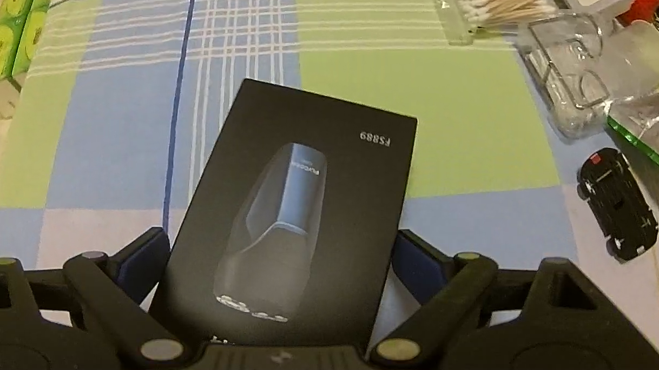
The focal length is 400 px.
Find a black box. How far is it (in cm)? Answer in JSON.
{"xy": [281, 250], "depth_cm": 12.2}
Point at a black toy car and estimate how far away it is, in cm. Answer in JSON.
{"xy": [606, 182], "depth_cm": 17.2}
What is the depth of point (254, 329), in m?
0.114
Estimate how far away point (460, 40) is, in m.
0.245
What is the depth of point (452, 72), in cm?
23.3
